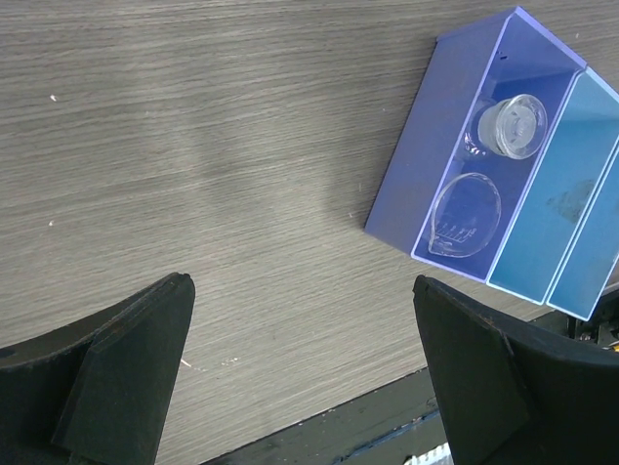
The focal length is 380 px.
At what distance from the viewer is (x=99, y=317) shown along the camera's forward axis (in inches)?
3.81

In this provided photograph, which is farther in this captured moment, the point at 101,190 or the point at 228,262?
the point at 228,262

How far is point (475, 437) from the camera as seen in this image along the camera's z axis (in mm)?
95

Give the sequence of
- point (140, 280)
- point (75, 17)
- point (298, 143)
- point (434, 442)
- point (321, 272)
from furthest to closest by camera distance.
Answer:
point (434, 442), point (321, 272), point (298, 143), point (140, 280), point (75, 17)

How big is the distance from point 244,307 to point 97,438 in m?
0.212

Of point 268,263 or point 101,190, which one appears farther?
point 268,263

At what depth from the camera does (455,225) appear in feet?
0.975

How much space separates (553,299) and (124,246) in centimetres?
35.7

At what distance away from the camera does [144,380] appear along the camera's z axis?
0.339 ft

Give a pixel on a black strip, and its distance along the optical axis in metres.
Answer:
(389, 417), 0.378 metres

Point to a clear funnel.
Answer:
(515, 125)

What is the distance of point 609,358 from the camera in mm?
67

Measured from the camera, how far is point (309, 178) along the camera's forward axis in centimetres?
28.8

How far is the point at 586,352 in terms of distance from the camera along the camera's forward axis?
2.84 inches

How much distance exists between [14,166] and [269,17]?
0.180m

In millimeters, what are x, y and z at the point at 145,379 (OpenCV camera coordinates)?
(-45, 40, 105)

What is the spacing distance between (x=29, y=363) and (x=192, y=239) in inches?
8.11

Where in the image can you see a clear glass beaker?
(465, 215)

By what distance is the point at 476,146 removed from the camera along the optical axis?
10.39 inches

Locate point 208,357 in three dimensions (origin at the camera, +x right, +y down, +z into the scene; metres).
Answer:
(-0.077, 0.095, 0.290)
